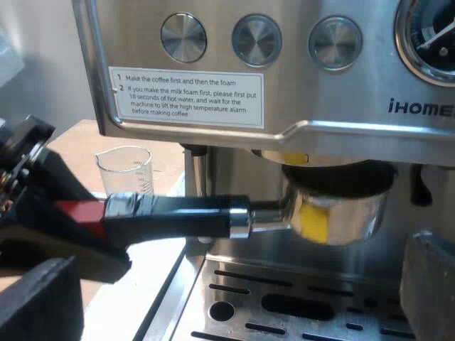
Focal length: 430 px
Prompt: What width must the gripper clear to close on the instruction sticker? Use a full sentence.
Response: The real-world width of the instruction sticker is close to 25 mm.

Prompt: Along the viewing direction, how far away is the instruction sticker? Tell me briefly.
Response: The depth of the instruction sticker is 194 mm.

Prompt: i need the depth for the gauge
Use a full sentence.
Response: In camera coordinates, the gauge has a depth of 161 mm.

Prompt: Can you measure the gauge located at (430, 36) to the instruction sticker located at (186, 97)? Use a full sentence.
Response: As the crow flies, the gauge to the instruction sticker is 100 mm.

